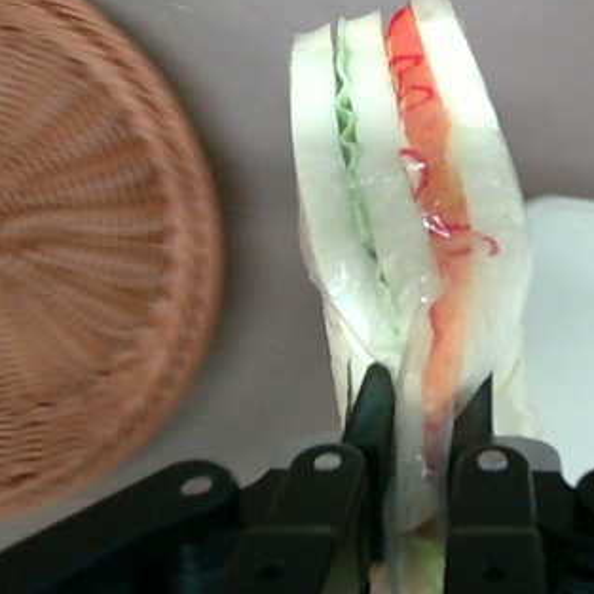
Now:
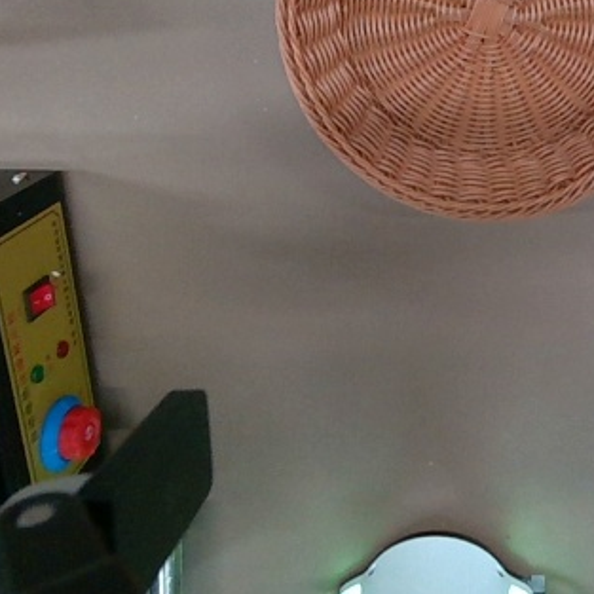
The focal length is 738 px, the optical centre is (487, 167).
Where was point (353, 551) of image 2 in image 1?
out of view
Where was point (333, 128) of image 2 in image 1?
out of view
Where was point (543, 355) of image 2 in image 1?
out of view
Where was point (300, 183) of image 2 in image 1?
out of view
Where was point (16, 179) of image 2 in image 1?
out of view
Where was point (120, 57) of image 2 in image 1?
out of view
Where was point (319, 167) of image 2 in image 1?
out of view
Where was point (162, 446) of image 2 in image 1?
on the gripper
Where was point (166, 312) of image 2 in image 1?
out of view
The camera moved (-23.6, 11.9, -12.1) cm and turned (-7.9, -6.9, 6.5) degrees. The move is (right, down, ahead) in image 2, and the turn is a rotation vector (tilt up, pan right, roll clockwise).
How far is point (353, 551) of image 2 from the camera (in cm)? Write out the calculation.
Match in image 1: out of view, so can't triangulate
Depth ≈ 70.8 cm
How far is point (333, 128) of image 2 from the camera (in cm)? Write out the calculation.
Match in image 1: out of view, so can't triangulate
Depth ≈ 53.5 cm
